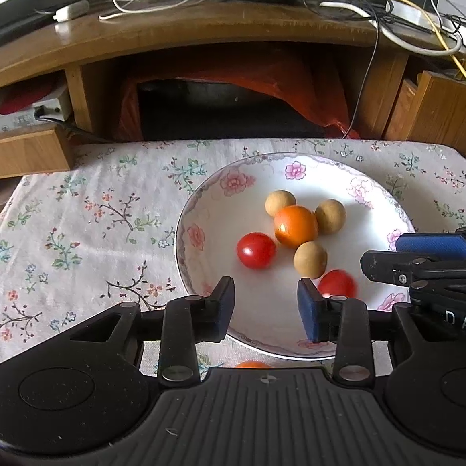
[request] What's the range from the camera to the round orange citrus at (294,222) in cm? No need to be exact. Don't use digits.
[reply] twenty-two centimetres
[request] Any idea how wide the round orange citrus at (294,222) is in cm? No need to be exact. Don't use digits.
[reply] three centimetres
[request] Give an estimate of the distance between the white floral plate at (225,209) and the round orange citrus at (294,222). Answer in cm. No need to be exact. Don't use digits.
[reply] six centimetres
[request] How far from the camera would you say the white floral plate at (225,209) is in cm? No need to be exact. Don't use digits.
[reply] twenty-five centimetres
